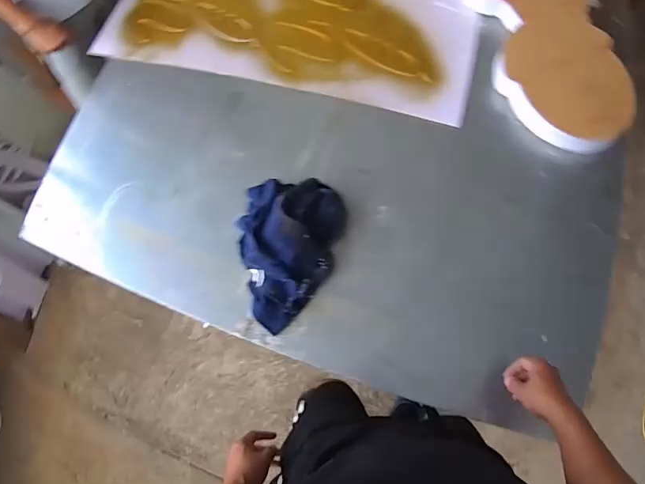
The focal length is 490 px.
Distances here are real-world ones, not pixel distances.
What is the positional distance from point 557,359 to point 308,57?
0.798 meters

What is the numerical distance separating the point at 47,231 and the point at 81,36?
1.770ft

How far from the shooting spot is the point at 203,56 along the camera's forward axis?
1.037 m

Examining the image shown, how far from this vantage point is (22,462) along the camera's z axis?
5.040ft

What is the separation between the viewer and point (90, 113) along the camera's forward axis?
1.049m

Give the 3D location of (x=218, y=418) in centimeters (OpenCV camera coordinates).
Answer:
(-34.3, 60.1, 154.5)

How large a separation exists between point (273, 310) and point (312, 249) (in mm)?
127

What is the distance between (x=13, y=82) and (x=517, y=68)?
63.51 inches

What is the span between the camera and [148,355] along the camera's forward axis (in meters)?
1.630

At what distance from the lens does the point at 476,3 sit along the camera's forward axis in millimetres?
979

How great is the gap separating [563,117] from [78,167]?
103.8 cm

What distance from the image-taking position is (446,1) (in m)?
1.006

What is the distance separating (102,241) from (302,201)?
44.4cm

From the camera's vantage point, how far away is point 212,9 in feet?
3.519

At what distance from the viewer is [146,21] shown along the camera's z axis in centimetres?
108.7

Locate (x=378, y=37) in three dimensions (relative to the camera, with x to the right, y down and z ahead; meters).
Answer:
(0.129, -0.447, 0.997)

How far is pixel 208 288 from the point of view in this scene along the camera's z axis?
0.894 m

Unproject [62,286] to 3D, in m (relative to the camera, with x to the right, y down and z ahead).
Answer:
(-1.042, 0.192, 1.756)
